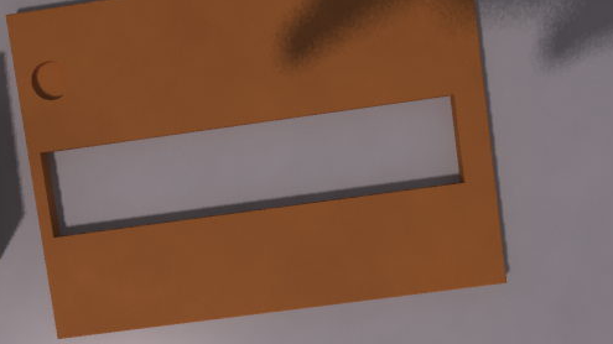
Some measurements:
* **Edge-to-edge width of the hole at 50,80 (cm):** 1.7cm
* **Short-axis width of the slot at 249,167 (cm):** 3.7cm
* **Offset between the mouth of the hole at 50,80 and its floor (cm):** 0.4cm
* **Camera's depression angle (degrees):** 89 deg
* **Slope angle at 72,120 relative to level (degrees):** 0 deg
